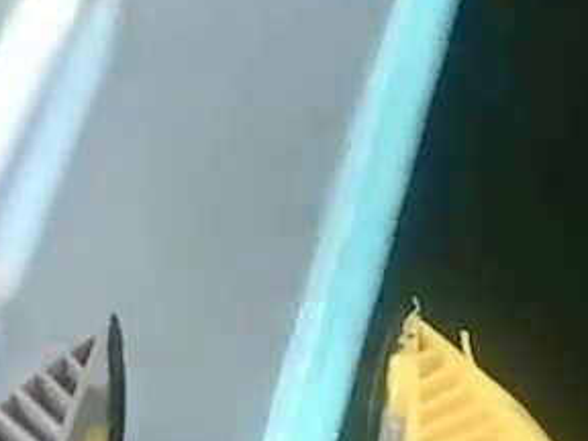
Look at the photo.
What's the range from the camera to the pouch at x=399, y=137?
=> about 22.9 centimetres
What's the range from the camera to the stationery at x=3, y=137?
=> about 22.3 centimetres
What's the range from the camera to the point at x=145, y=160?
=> about 22.3 centimetres
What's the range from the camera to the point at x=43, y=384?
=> about 11.6 centimetres
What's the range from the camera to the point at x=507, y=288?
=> about 22.3 centimetres
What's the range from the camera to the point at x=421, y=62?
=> about 23.4 centimetres
